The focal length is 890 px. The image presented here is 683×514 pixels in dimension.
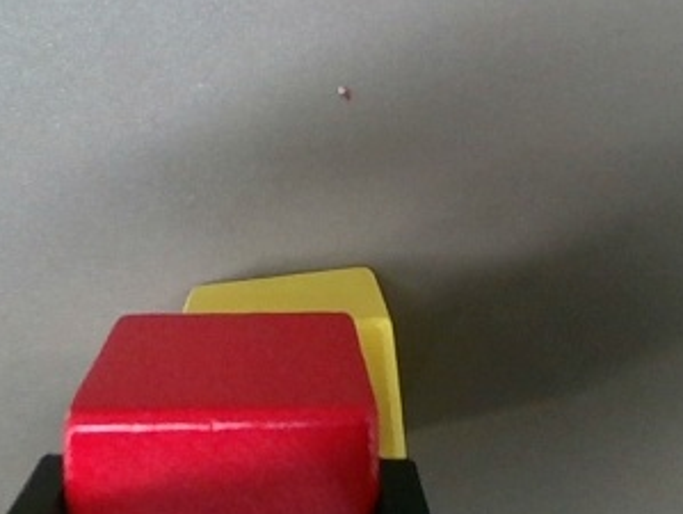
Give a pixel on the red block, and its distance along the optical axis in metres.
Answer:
(220,496), 0.139 metres

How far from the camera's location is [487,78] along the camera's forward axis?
22.4cm

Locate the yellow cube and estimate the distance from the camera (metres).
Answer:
(316, 293), 0.220 metres

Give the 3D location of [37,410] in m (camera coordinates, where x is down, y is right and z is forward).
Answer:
(0.041, -0.083, 0.240)

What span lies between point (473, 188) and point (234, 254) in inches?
2.54

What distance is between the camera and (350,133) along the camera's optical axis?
22.5 centimetres

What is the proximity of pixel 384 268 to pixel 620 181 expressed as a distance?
0.212 feet

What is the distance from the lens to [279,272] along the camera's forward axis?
0.234 meters

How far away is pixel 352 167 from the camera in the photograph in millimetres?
228

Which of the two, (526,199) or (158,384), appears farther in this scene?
(526,199)

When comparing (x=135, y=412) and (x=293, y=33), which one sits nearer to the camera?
(x=135, y=412)

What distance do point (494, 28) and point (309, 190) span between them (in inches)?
2.44

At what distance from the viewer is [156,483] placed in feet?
0.453

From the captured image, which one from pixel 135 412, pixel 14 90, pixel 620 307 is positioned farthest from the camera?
pixel 620 307

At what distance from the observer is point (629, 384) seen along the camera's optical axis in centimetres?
24.9

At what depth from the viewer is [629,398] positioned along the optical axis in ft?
0.819

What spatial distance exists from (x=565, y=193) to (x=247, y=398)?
124mm

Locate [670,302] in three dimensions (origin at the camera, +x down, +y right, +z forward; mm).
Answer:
(11, 87, 243)

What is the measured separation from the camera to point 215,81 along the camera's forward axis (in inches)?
8.64
